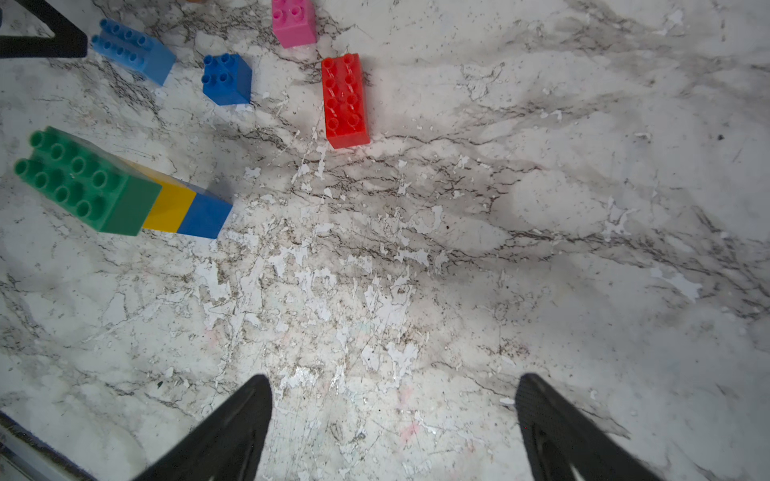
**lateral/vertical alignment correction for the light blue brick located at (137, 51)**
left by 8.9 inches, up by 4.7 inches

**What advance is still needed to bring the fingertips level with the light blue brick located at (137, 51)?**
8.8 inches

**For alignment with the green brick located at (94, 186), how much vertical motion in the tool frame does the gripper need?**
up by 2.0 inches

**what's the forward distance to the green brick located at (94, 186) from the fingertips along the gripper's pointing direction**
2.7 inches

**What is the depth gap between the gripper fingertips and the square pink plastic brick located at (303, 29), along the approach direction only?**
8.5 inches

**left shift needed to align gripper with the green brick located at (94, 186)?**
yes

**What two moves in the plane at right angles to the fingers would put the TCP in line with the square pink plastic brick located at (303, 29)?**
left by 2.9 inches, up by 5.3 inches

